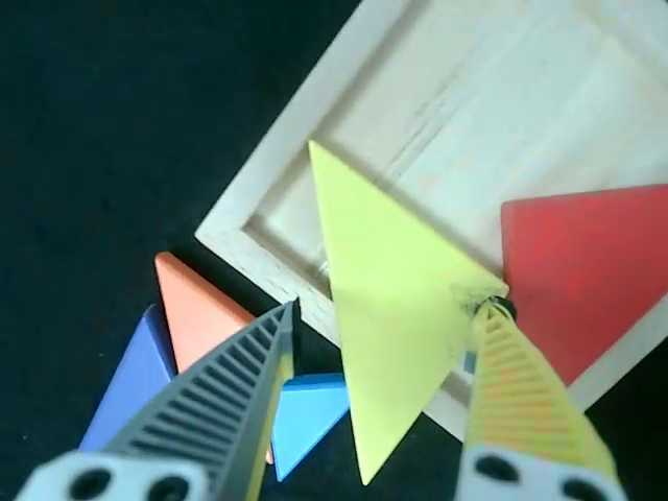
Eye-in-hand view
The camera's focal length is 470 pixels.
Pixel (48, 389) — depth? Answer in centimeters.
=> 15.8 cm.
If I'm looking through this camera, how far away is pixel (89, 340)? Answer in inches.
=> 6.0 in.
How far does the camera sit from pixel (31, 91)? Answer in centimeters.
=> 13.2 cm.
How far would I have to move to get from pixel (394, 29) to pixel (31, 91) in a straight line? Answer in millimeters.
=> 99 mm.
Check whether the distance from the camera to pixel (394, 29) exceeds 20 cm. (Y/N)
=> N.
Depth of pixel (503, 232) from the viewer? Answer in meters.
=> 0.128 m.
